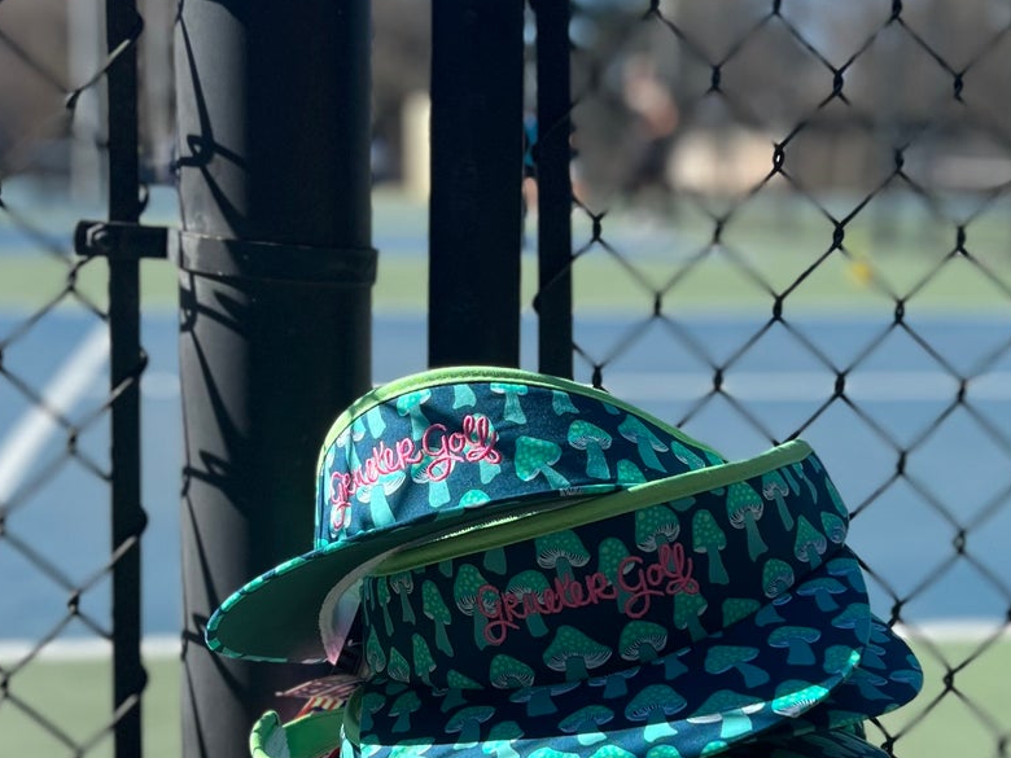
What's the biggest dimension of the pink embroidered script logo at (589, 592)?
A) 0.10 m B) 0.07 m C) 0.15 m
B)
